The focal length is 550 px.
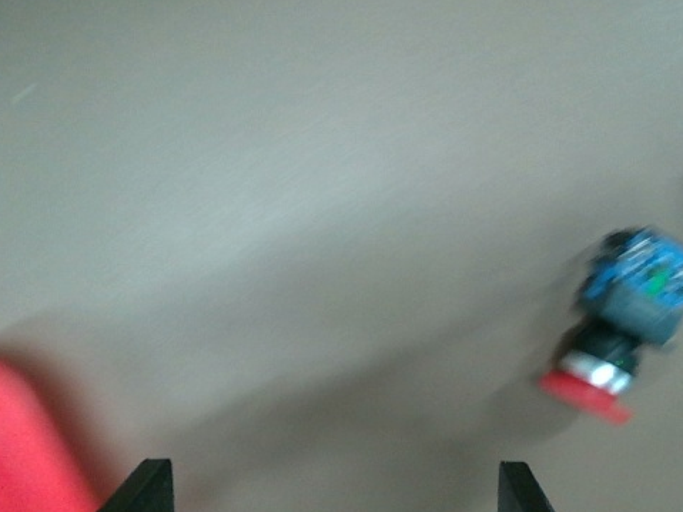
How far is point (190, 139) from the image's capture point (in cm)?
23.9

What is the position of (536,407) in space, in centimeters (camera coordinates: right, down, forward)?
(9.0, 6.9, 24.7)

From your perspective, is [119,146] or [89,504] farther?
[119,146]

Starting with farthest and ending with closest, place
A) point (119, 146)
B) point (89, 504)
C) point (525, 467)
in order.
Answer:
point (119, 146)
point (89, 504)
point (525, 467)

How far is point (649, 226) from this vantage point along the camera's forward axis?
248 millimetres

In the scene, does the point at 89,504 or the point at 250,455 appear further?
the point at 250,455

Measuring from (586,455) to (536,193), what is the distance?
12.4 cm

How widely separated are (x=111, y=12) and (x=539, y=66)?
186 millimetres

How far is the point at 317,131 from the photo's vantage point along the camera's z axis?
241 millimetres

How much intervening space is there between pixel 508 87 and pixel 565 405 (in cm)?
14.7

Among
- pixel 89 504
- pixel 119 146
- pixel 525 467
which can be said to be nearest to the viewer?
pixel 525 467

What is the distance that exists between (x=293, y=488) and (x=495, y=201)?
0.512 feet

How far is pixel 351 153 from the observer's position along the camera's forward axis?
242mm

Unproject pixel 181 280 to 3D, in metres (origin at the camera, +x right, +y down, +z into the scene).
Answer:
(-0.068, 0.010, 0.240)

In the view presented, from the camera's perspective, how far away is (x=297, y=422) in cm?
24.3

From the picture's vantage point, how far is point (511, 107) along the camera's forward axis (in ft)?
0.800

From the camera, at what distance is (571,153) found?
0.806 ft

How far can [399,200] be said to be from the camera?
243 millimetres

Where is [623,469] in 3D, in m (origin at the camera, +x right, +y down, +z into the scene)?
(0.132, 0.100, 0.249)

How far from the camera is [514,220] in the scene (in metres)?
0.245

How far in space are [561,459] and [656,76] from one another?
183mm

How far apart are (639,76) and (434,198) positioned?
11.2 centimetres
